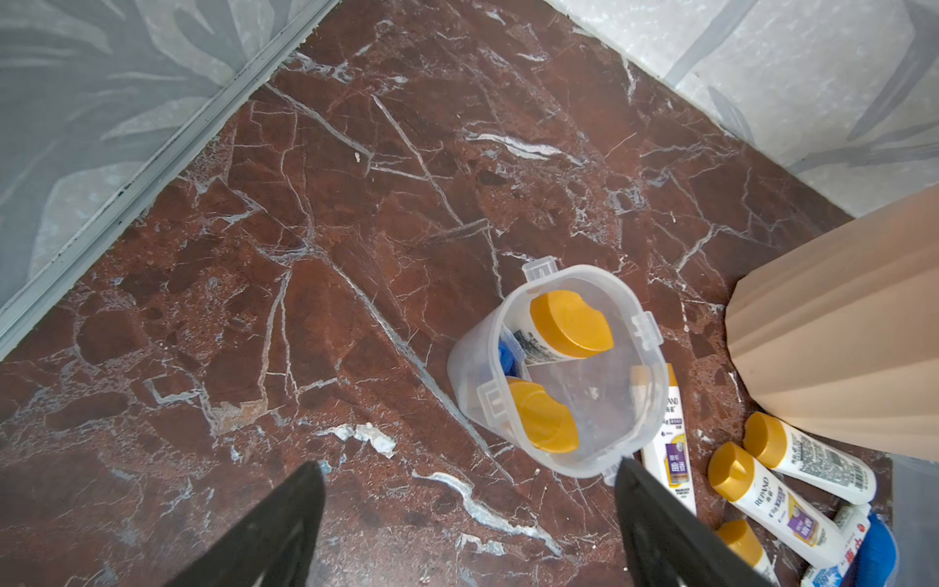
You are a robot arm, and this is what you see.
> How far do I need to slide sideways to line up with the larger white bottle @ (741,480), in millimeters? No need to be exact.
right by 228 mm
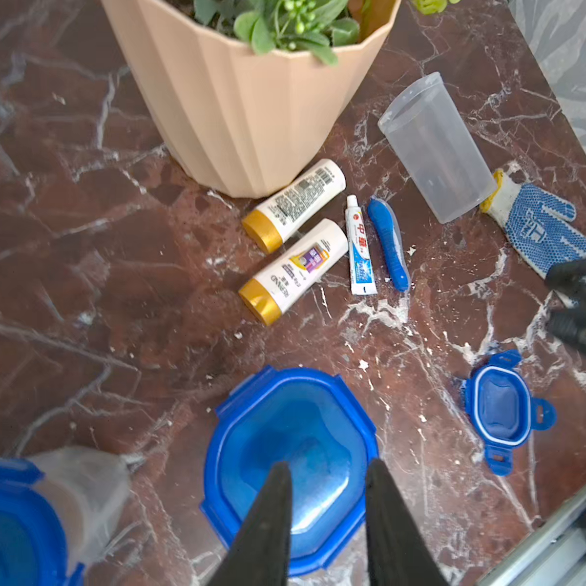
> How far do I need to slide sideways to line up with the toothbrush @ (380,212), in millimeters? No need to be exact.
right by 61 mm
